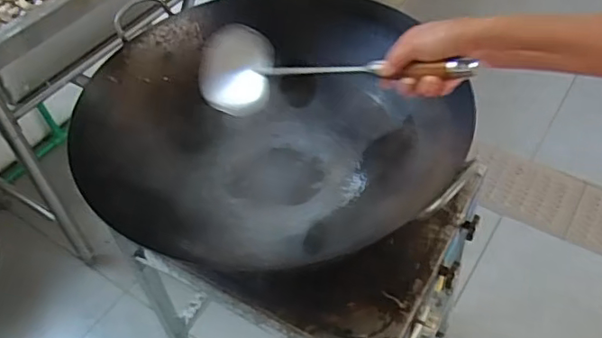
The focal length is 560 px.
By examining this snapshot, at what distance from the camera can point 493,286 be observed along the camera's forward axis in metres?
1.572

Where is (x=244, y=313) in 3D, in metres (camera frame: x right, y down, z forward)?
(-0.087, 0.222, 0.876)

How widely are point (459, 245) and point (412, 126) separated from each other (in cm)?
20.9

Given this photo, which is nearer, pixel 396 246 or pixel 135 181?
pixel 135 181

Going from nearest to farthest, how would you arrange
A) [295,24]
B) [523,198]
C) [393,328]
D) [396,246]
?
1. [393,328]
2. [396,246]
3. [295,24]
4. [523,198]

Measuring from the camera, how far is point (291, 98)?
104.2 cm

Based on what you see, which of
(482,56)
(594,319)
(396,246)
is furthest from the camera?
(594,319)

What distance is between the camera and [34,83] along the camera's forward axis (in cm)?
130.4

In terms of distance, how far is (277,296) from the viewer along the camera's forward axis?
0.843 meters

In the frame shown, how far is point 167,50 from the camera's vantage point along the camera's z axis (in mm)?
993

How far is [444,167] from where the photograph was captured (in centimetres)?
76.4

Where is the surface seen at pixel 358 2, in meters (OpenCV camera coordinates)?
(0.103, -0.301, 1.003)

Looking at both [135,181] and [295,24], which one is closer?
[135,181]

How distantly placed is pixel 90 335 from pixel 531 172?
142.6cm

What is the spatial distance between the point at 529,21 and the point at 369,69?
191 mm

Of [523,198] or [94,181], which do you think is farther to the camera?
[523,198]

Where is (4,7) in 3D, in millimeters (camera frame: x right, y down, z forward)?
(-726, -396, 1366)

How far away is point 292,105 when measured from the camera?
3.420 ft

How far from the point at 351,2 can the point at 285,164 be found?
0.319 m

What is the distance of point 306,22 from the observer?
1.016 metres

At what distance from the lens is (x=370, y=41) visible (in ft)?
3.220

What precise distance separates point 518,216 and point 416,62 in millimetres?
1317

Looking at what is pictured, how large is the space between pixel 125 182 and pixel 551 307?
4.116 ft
